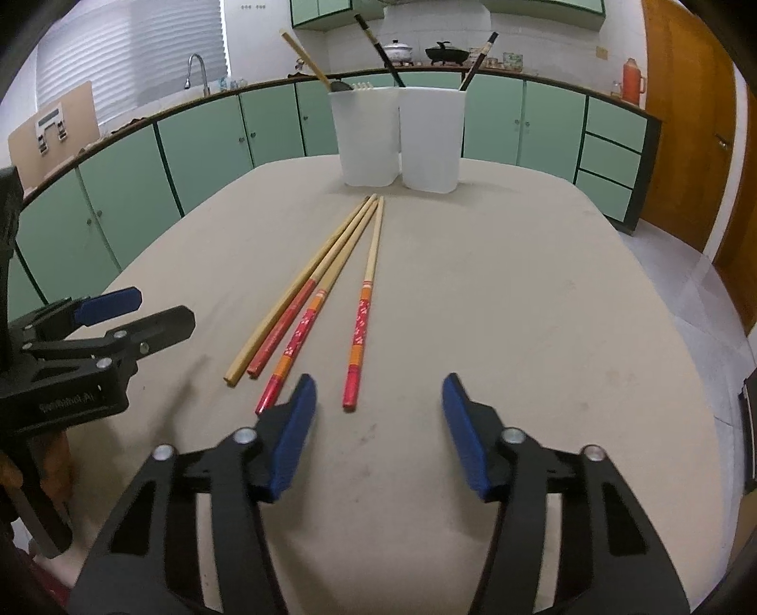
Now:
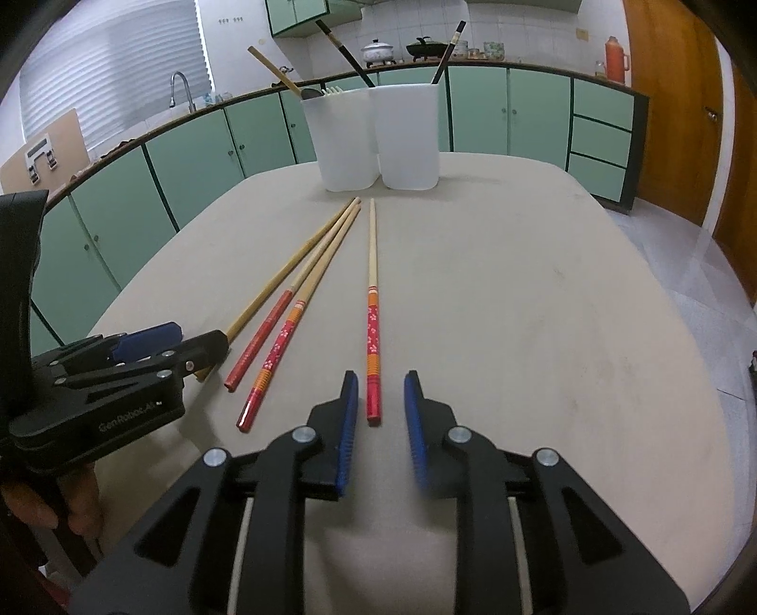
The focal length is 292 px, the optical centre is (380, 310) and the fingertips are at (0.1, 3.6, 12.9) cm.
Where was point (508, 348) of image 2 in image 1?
[522, 353]
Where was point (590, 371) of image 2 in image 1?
[595, 379]
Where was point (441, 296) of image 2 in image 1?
[460, 298]
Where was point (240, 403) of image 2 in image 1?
[260, 389]
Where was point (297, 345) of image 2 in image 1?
[316, 334]
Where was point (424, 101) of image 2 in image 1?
[452, 104]
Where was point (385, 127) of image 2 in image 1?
[411, 127]
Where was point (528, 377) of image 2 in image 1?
[539, 381]
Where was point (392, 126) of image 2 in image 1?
[419, 127]
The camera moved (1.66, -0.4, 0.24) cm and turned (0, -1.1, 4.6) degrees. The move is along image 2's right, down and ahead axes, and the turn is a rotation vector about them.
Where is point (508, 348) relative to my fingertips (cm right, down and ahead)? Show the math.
Same point in image 1: (522, 353)
Lens distortion: too large to triangulate
Depth ≈ 14.2 cm
Right of the camera ≈ 6.8 cm
Down from the camera ≈ 2.0 cm
Offset = (right, down, depth) - fingertips = (6.8, 2.0, 14.2) - (0.1, 3.6, 12.9) = (6.7, -1.6, 1.3) cm
If I closed now, would that point be between the fingertips? no
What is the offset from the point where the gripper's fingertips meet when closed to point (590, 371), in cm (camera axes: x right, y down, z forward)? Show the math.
Same point in image 1: (595, 379)
Lens distortion: too large to triangulate
Depth ≈ 12.1 cm
Right of the camera ≈ 11.1 cm
Down from the camera ≈ 3.2 cm
Offset = (right, down, depth) - fingertips = (11.1, 3.2, 12.1) - (0.1, 3.6, 12.9) = (11.0, -0.4, -0.8) cm
If I closed now, would that point be between the fingertips? no
